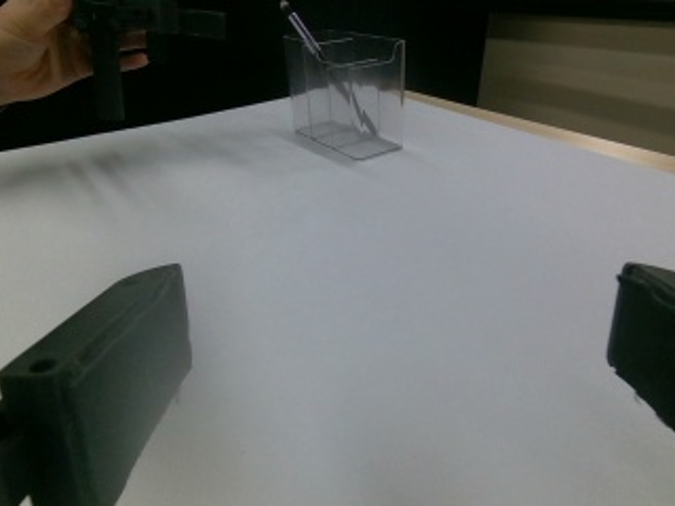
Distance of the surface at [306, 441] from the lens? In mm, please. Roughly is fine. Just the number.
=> 187
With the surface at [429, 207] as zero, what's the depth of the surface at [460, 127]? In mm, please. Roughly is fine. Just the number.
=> 148
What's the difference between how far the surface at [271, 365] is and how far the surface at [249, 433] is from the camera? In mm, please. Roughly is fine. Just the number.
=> 32
